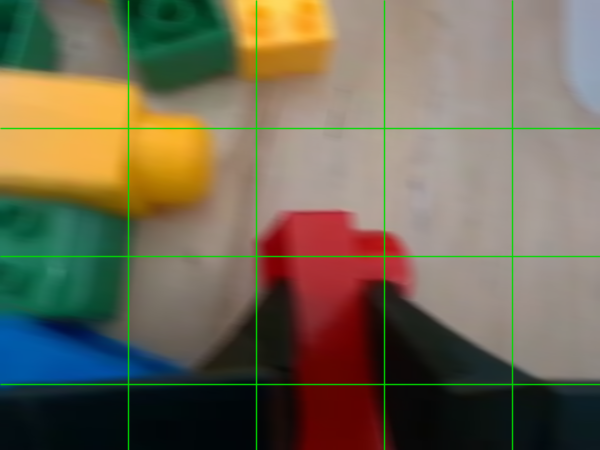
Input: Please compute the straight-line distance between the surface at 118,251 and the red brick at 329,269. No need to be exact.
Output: About 64 millimeters
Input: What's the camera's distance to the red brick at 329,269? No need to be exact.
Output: About 97 millimeters
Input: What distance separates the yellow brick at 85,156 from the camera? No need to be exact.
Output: About 101 millimeters
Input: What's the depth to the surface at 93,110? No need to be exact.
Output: About 105 millimeters
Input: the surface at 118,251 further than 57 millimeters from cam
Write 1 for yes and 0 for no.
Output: 1
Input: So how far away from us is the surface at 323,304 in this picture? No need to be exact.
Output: About 95 millimeters
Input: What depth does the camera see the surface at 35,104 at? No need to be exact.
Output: About 103 millimeters
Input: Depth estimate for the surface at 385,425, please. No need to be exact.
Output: About 90 millimeters
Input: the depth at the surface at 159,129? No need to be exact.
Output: About 109 millimeters
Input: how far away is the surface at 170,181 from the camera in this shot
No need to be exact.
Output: About 110 millimeters
